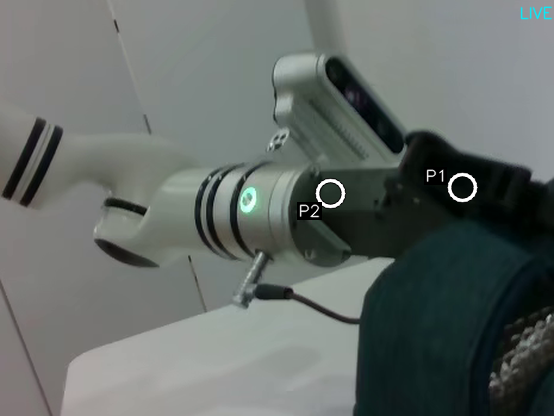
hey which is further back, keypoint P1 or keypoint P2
keypoint P2
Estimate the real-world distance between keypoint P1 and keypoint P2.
81 mm
